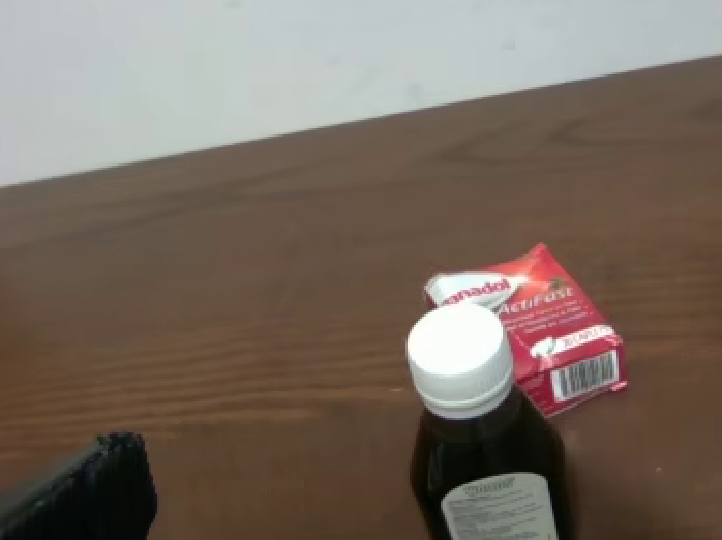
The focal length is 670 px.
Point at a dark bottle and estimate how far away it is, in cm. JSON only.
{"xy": [487, 458], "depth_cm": 20.6}
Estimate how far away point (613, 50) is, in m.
0.586
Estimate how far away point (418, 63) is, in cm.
59.3
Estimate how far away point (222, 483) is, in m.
0.308
